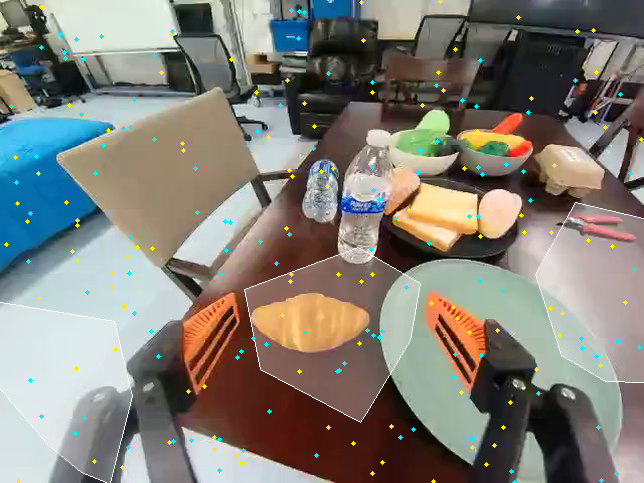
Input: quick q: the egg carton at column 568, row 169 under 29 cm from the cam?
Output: No.
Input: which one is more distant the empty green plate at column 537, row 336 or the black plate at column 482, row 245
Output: The black plate.
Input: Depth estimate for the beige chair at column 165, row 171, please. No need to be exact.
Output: 53 cm.
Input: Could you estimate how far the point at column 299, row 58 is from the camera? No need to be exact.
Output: 295 cm.
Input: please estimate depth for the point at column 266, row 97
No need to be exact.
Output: 370 cm.
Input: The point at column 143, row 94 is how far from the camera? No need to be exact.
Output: 375 cm.
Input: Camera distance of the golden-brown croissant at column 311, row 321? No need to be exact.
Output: 27 cm.
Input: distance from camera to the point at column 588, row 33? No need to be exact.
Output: 212 cm.
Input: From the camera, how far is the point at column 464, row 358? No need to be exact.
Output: 13 cm.
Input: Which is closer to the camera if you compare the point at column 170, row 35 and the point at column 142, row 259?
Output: The point at column 142, row 259.
